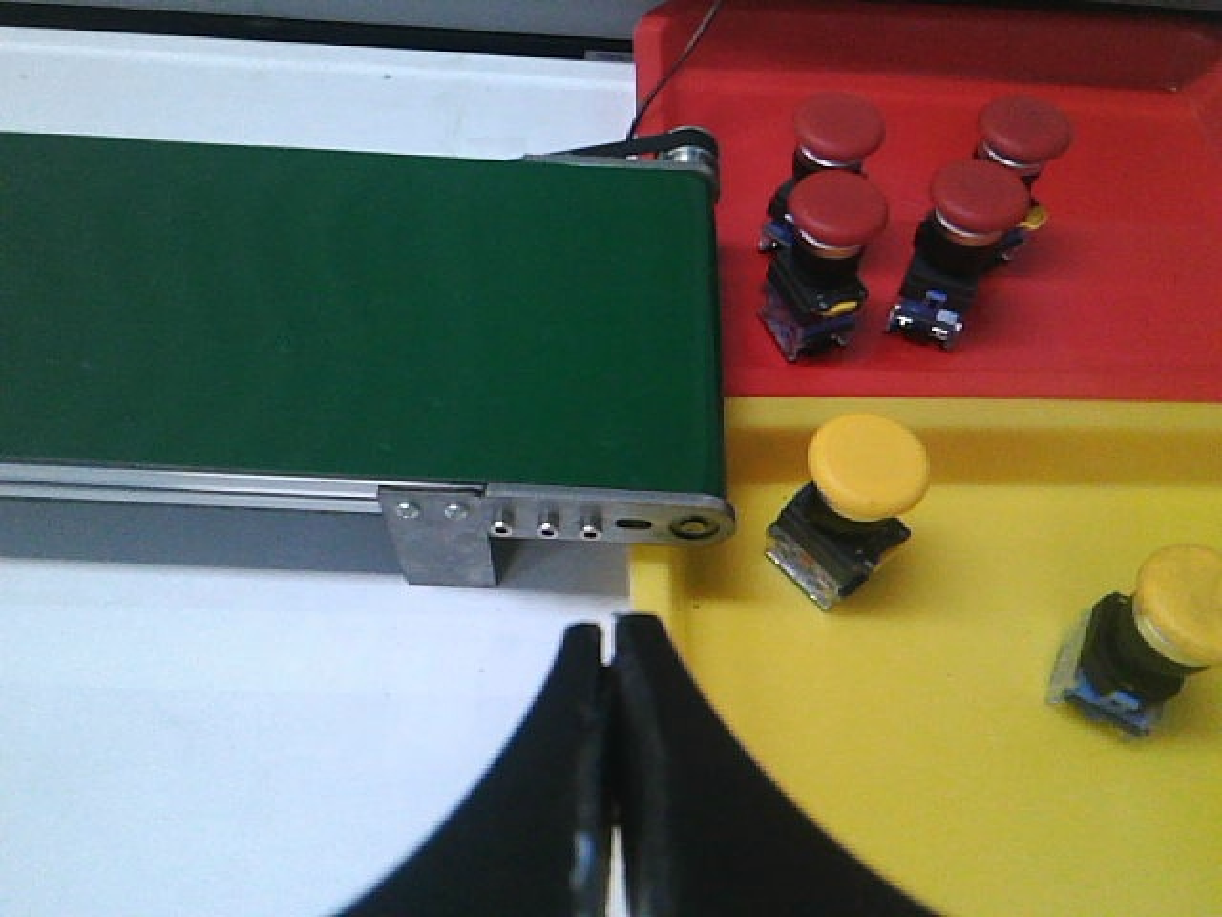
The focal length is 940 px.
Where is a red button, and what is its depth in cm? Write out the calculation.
Position in the image: (837, 209)
Edges: (789, 209), (886, 209)
Size in pixels = 886 - 789 = 97 px
Actual size ≈ 3.6 cm
Distance from the camera = focal length * actual size / size in pixels = 940 * 3.6 / 97 = 34.9 cm
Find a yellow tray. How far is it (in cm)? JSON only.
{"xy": [892, 707], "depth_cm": 32.8}
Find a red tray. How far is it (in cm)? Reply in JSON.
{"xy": [1104, 310], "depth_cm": 43.5}
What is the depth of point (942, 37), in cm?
50.6
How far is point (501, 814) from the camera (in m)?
0.07
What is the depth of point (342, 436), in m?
0.30
